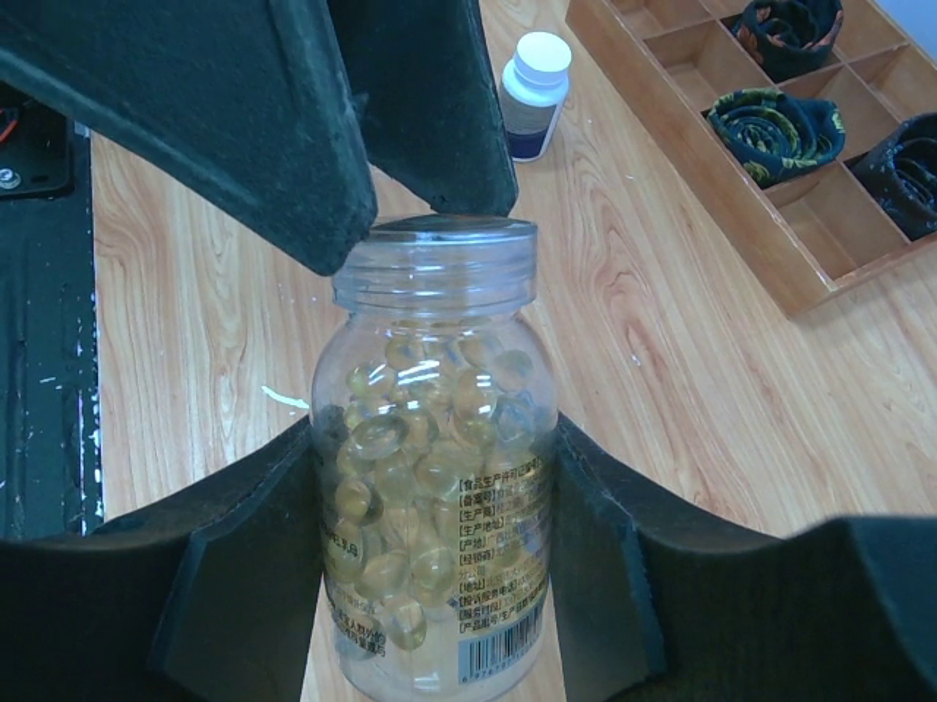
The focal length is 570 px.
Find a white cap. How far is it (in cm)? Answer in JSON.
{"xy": [542, 57], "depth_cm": 39.1}
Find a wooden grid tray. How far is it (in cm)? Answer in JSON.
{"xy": [788, 227], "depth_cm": 41.0}
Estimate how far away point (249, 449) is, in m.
0.348
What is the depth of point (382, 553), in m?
0.099
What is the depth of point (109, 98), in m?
0.074
